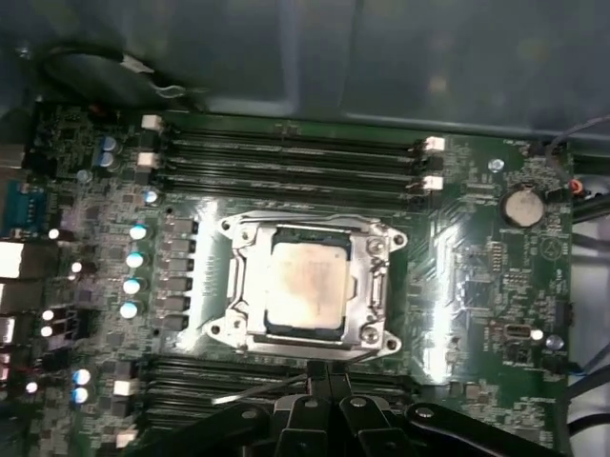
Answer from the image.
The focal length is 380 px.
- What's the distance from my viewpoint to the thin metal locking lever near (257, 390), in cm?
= 19.4
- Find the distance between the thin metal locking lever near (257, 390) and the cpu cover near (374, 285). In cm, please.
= 8.1
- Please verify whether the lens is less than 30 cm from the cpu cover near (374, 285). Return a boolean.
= true
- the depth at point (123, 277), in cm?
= 20.4
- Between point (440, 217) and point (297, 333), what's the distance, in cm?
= 10.0
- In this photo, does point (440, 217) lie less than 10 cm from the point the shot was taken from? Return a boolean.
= false
